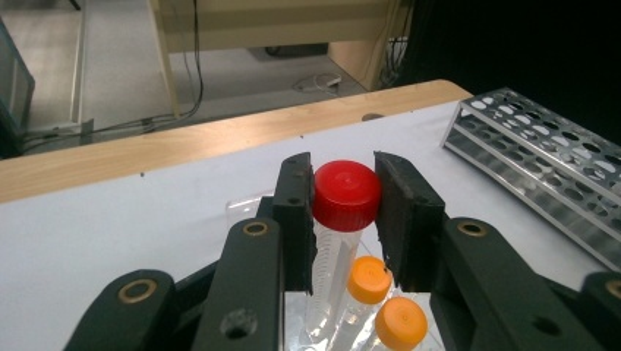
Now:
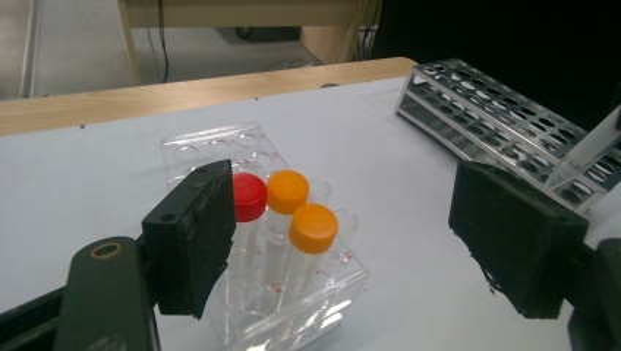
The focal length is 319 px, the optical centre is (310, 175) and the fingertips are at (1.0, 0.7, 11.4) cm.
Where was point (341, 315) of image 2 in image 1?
out of view
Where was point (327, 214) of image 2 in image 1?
[415, 310]
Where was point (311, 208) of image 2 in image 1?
[396, 302]
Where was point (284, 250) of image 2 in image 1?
[360, 331]
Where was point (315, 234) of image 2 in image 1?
[404, 333]
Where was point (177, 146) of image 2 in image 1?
[240, 208]
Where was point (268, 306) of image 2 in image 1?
out of view
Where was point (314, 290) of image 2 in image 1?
out of view
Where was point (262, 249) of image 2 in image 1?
[338, 324]
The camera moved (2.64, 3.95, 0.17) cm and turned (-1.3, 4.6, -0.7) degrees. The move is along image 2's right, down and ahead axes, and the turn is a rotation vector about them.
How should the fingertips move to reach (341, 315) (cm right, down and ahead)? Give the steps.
Match in image 1: out of view, so can't triangulate
Depth by eye: about 21.3 cm
Right of the camera = (x - centre x) * depth / focal length = (341 - 310) * 21.3 / 319 = 2.1 cm
Down from the camera = (y - centre y) * depth / focal length = (315 - 175) * 21.3 / 319 = 9.3 cm
Offset = (right, down, depth) - fingertips = (2.1, 9.3, 21.3) - (1.0, 0.7, 11.4) = (1.1, 8.6, 9.9) cm
Between the fingers? no
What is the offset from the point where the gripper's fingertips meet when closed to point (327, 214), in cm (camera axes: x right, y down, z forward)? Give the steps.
Match in image 1: (415, 310)
Lens distortion: small
Corrected for the turn = (415, 310) rotated by (1.3, -4.6, 0.7) degrees = (385, 300)
Parallax in y = 300 - 214 = 86 px
Pixels from centre = 300 - 175 = 125 px
Depth = (focal length * move down - pixels from centre * move ahead) / parallax = (319 * 3.95 - 125 * 0.17) / 86 = (1260.05 - 21.25) / 86 = 1238.8 / 86 = 14.4 cm
Right of the camera = (x - centre x) * depth / focal length = (327 - 310) * 14.4 / 319 = 0.8 cm
Down from the camera = (y - centre y) * depth / focal length = (214 - 175) * 14.4 / 319 = 1.8 cm
Offset = (right, down, depth) - fingertips = (0.8, 1.8, 14.4) - (1.0, 0.7, 11.4) = (-0.2, 1.1, 3.0) cm
Between the fingers? no
